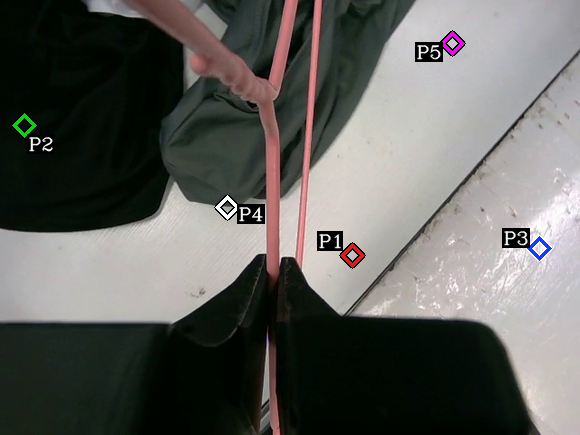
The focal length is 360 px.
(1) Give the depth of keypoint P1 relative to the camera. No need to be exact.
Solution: 39 centimeters
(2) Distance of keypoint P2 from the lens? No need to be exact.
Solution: 33 centimeters
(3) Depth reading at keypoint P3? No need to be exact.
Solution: 39 centimeters
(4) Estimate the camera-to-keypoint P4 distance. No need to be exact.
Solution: 39 centimeters
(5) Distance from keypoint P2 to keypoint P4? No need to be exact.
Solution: 21 centimeters
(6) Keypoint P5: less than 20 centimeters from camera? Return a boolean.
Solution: false
